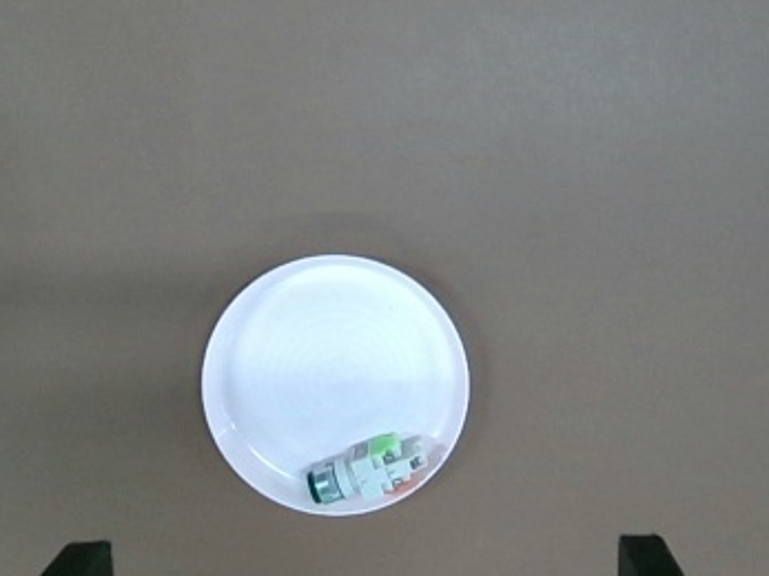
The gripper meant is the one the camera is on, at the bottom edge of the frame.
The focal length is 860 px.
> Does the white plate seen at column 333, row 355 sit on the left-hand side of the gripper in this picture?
yes
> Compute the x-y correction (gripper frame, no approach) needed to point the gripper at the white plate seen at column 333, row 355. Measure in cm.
left 4.8 cm and down 7.0 cm
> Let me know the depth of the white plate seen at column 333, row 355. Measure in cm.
60.2 cm
